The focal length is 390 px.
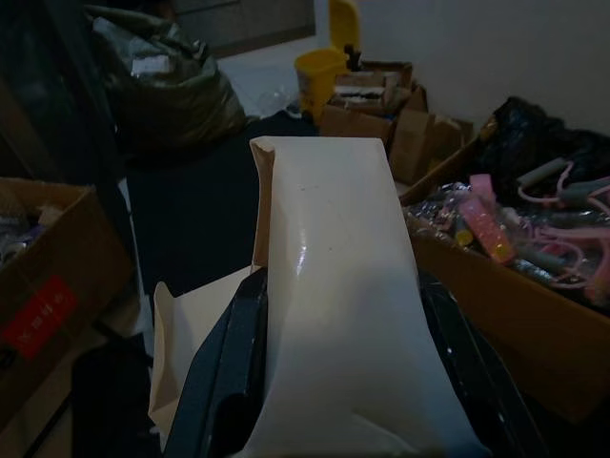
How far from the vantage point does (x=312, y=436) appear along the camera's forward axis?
0.059 metres

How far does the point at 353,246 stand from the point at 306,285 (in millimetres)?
14

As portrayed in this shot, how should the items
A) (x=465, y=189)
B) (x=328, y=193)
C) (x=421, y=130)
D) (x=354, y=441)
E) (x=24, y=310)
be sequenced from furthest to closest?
(x=421, y=130)
(x=465, y=189)
(x=24, y=310)
(x=328, y=193)
(x=354, y=441)

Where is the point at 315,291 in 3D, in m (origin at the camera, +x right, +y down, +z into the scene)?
(0.001, 0.012, 0.074)

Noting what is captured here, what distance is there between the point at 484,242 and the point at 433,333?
0.654 meters

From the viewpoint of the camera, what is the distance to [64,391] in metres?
0.864

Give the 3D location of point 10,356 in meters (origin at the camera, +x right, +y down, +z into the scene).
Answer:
(-0.352, 0.149, 0.454)

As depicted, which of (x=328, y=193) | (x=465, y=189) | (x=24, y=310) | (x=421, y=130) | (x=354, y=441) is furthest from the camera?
(x=421, y=130)

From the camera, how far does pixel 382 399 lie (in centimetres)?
6.3

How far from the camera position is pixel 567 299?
610 mm

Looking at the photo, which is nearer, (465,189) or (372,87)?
(465,189)

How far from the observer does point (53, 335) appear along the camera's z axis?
0.509m

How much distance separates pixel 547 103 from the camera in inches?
35.50

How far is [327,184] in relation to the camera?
94mm

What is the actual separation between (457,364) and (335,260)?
0.029 m

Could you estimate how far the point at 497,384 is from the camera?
0.068 meters

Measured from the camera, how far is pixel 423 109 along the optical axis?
119.1 cm

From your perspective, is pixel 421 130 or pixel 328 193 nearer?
pixel 328 193

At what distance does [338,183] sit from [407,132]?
1039mm

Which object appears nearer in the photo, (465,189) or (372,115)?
(465,189)

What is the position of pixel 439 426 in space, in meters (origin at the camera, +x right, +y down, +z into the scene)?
(0.020, 0.031, 0.060)
